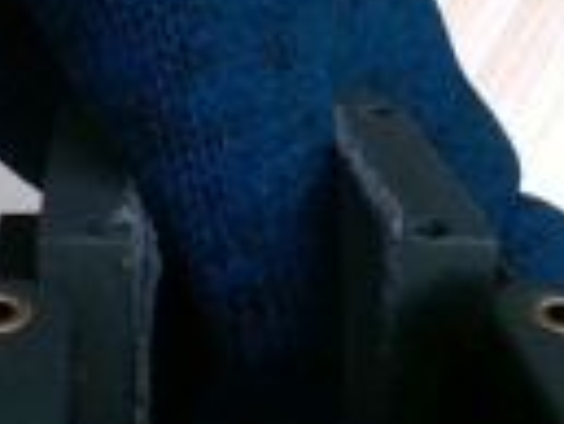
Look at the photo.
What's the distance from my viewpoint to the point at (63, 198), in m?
0.084 m
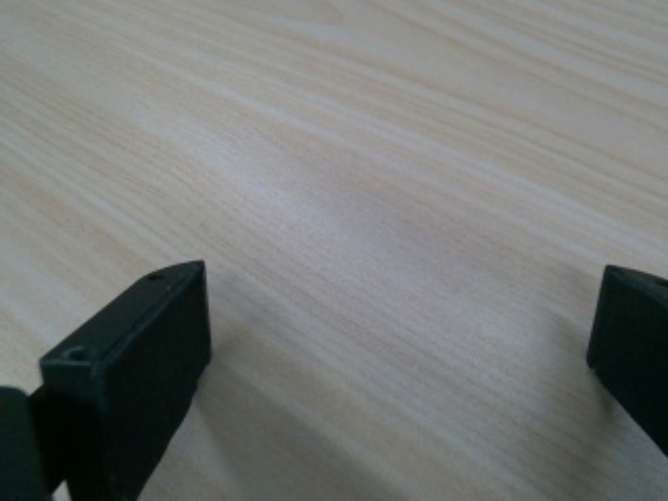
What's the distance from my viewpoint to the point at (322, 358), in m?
0.102 m
